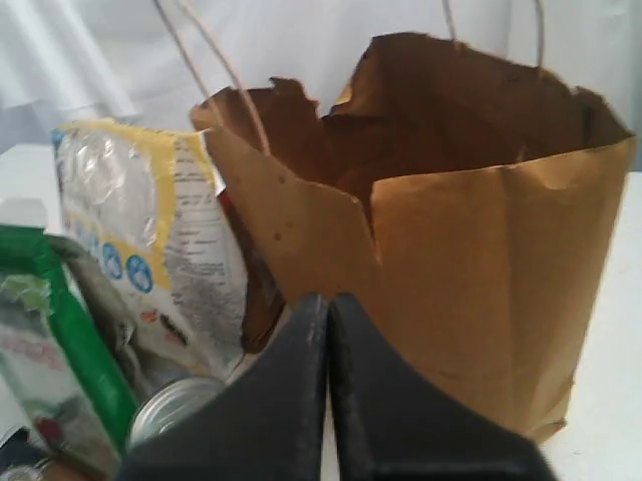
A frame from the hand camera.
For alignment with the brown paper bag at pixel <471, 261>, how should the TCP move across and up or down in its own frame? In the end effector's frame, pointing the fingers straight at the brown paper bag at pixel <471, 261> calls for a shift of 79 mm right and 37 mm down.
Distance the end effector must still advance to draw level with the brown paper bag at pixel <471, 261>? The forward distance from the fingertips along the gripper's axis to the brown paper bag at pixel <471, 261> is 134 mm.
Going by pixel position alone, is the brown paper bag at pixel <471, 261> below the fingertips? No.
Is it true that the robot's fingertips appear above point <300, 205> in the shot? No.
